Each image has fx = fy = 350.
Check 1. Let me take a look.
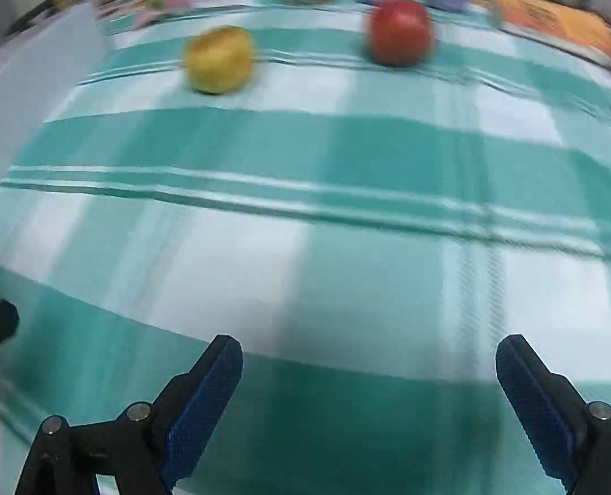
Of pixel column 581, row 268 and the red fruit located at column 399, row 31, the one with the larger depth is the red fruit located at column 399, row 31.
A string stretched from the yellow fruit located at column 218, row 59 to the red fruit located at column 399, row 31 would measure 149 millimeters.
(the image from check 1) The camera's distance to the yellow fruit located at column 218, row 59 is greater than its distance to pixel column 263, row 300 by 73 millimeters.
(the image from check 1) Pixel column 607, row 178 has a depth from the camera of 185 millimeters.
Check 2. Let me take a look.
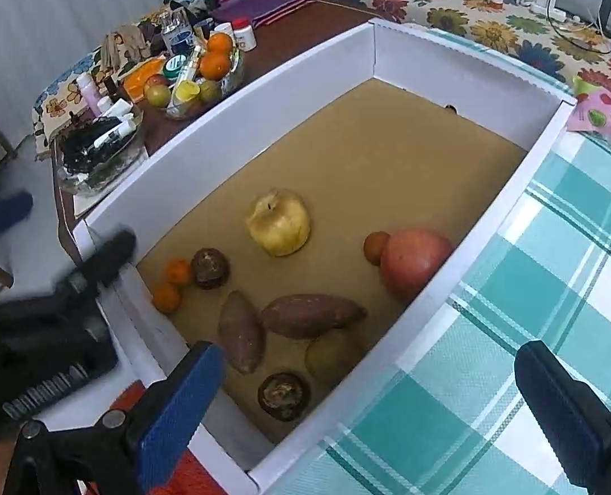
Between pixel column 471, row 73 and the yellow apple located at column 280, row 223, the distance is 302 millimeters.
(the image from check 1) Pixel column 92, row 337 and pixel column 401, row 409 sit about 162 millimeters from each other.
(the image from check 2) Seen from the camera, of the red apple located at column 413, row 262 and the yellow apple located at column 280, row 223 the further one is the yellow apple.
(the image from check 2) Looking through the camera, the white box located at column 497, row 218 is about 230 millimeters away.
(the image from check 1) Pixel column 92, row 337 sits 161 millimeters from the camera.
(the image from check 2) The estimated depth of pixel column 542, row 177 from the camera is 351 millimeters.
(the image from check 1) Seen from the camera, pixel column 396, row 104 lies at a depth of 244 millimeters.
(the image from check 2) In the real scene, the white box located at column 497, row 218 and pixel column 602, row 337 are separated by 189 millimeters, point to point.
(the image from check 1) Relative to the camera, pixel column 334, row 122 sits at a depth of 235 millimeters.
